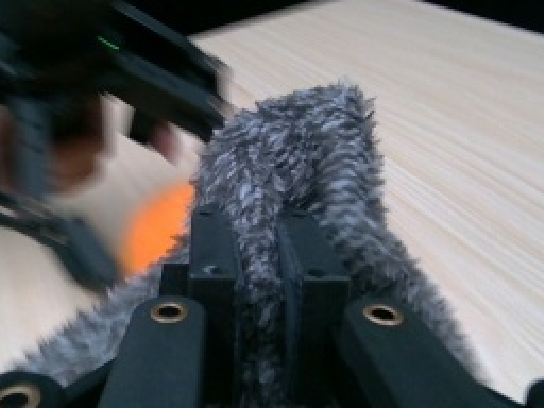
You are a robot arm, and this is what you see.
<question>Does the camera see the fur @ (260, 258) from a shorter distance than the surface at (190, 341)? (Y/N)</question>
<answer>N</answer>
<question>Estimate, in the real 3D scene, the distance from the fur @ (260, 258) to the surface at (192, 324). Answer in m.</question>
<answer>0.027</answer>
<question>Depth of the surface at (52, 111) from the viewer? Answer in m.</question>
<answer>0.179</answer>
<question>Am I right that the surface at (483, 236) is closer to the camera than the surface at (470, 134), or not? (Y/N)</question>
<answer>Y</answer>
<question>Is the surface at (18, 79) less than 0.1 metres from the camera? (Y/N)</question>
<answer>N</answer>
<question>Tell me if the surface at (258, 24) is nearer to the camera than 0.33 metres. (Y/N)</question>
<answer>N</answer>
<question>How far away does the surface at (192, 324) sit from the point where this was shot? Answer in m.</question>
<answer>0.064</answer>
